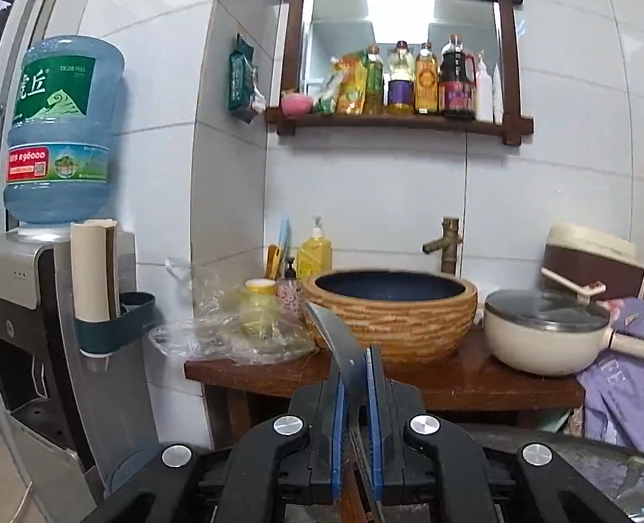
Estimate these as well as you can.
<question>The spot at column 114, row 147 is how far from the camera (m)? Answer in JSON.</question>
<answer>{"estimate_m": 0.723}</answer>
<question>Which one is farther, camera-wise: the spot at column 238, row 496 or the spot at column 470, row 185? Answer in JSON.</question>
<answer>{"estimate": "spot at column 470, row 185"}</answer>
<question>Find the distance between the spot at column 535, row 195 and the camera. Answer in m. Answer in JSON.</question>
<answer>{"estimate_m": 0.915}</answer>
